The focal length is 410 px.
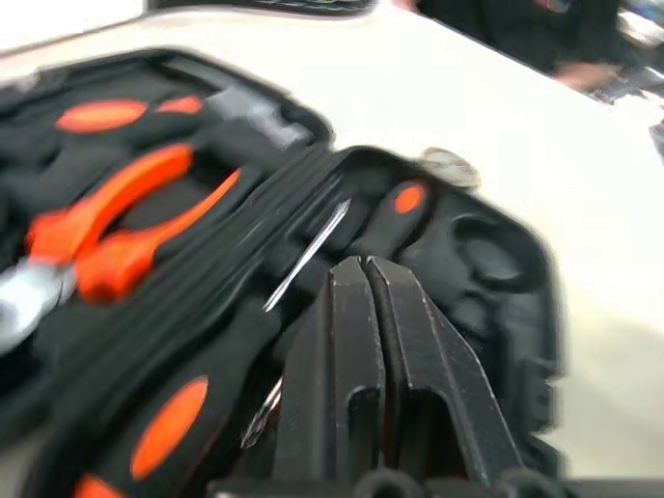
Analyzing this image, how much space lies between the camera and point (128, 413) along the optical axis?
0.376 ft

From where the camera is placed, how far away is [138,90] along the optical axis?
8.88 inches

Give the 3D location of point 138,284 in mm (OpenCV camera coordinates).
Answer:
(-67, 12, 143)

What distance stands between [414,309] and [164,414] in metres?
0.09

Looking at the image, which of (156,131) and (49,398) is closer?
(49,398)

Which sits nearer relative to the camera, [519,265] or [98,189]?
[98,189]

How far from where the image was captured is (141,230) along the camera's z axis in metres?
0.16

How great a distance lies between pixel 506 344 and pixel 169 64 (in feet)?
0.80

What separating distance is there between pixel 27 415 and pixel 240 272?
0.08 metres

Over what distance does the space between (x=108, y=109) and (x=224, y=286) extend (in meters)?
0.12

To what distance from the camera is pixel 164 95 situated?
22.8cm

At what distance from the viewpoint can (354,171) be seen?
22.7cm

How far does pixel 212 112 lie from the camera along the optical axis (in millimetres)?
229

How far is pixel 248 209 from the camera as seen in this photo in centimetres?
17.7

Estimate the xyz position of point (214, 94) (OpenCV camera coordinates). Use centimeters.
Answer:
(-7.0, -9.5, 24.6)

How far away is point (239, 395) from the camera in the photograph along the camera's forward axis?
5.04 inches

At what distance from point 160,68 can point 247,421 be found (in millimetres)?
215

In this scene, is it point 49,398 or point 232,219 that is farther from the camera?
point 232,219

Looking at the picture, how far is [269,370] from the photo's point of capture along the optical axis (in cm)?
14.6

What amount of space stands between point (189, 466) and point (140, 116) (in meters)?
0.17

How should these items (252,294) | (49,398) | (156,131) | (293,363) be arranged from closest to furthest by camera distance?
(293,363), (49,398), (252,294), (156,131)

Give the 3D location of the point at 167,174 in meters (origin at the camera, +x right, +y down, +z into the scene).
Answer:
(-0.074, -0.035, 0.186)

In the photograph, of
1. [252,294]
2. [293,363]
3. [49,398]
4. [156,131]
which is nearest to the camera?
[293,363]
